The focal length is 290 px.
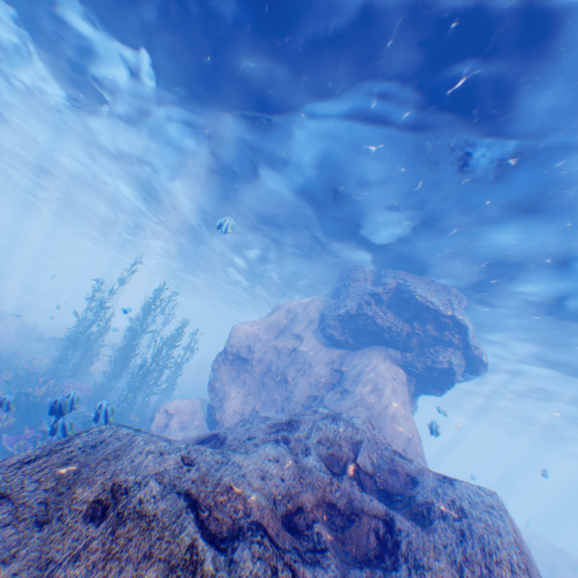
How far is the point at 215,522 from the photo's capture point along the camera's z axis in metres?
3.16

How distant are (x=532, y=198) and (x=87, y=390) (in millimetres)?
18606

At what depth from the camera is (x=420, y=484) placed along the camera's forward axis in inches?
217

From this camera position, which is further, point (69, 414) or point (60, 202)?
point (60, 202)

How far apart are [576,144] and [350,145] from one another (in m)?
5.22

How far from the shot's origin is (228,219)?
30.6ft

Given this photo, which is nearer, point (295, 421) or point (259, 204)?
point (295, 421)

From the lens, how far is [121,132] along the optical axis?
13383mm

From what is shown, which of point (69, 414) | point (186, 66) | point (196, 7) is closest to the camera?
point (196, 7)

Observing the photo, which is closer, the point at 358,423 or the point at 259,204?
the point at 358,423

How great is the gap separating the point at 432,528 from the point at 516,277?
1037cm

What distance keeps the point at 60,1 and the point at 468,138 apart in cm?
1212

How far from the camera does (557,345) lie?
14562mm

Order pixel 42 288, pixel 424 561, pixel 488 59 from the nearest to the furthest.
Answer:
pixel 424 561 < pixel 488 59 < pixel 42 288

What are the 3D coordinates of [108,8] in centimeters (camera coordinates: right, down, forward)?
(-500, -778, 802)

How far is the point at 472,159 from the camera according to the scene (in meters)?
7.63

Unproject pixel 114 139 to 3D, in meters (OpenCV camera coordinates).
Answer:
(-8.60, -7.36, 14.23)

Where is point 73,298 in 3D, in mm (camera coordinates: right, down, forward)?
(-40689, 1791, 54594)

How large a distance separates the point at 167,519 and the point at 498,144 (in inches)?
374

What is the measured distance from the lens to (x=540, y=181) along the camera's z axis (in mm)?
7410

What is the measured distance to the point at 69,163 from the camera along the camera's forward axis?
19.4m

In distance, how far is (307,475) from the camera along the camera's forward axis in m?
4.89

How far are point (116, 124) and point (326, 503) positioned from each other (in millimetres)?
16026
